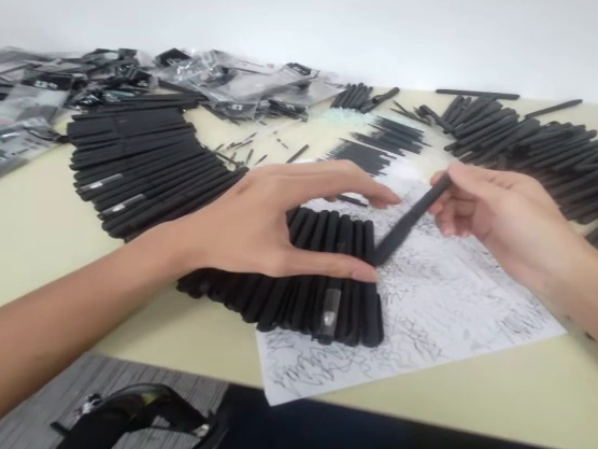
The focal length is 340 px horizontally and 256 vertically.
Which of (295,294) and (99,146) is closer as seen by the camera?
(295,294)

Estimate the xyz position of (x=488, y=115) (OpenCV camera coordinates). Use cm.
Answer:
(27.4, -20.8, 44.7)

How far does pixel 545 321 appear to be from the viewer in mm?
248

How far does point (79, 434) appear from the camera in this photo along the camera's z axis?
334 mm

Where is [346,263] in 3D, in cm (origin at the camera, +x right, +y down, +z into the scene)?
(2.9, 3.0, 20.6)

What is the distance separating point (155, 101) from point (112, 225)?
1.108ft

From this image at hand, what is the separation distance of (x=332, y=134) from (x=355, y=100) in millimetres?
129

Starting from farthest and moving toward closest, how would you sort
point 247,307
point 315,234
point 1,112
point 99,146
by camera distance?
point 1,112 > point 99,146 > point 315,234 > point 247,307

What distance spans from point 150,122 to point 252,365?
16.23 inches

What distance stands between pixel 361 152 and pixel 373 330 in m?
0.275

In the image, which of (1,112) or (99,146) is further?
(1,112)

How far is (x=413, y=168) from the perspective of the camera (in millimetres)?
384

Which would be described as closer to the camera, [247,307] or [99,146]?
[247,307]

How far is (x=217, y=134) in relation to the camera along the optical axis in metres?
0.453

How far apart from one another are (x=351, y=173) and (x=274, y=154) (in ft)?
0.746

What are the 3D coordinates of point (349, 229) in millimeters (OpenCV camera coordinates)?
(46, 6, 308)

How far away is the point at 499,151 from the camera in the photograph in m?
0.384

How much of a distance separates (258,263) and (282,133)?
1.013ft

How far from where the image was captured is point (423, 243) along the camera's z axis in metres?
0.307

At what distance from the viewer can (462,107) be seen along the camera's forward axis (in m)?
0.482

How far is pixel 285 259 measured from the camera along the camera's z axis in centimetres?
20.8

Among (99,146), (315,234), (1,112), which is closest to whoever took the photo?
(315,234)

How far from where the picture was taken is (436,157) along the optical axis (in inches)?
15.68
